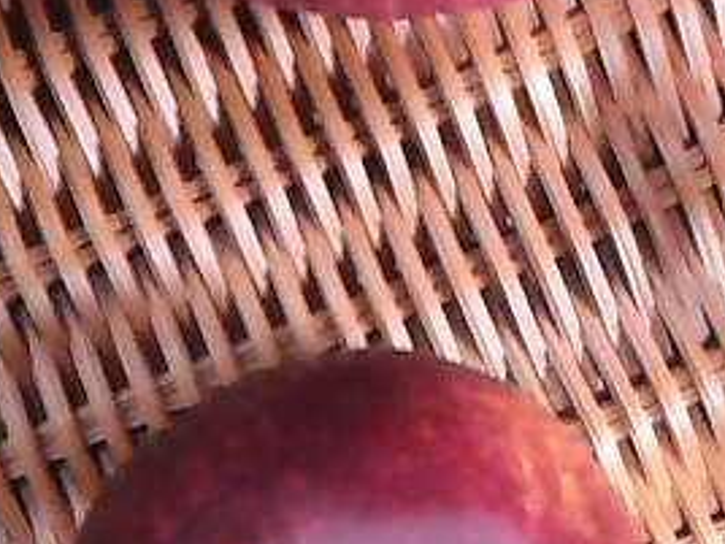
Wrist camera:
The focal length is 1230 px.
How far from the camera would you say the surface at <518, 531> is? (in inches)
3.9 inches
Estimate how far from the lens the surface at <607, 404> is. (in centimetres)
16.2 centimetres
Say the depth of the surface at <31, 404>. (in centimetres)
16.0 centimetres
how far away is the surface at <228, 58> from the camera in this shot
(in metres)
0.156 metres
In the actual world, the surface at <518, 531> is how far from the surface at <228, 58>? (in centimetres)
8.1 centimetres
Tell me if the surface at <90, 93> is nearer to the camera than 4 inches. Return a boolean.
False
